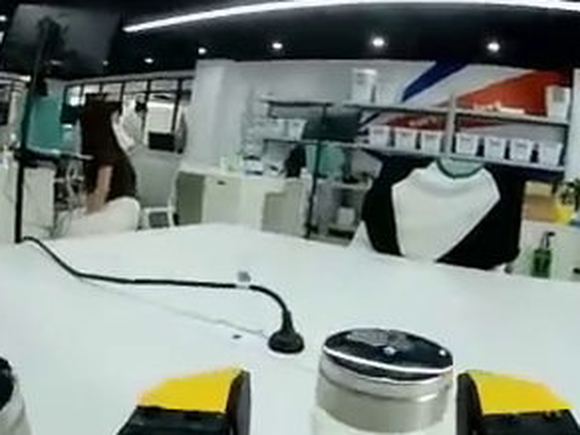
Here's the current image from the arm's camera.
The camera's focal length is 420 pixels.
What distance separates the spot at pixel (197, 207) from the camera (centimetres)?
roughly 344.1cm
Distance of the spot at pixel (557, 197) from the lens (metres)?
roughly 2.424m
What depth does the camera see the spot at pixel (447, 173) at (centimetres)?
roughly 104.0cm
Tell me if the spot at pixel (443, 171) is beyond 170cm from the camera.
no
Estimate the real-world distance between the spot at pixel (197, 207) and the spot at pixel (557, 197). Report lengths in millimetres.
roughly 2759mm
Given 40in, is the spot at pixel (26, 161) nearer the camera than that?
no
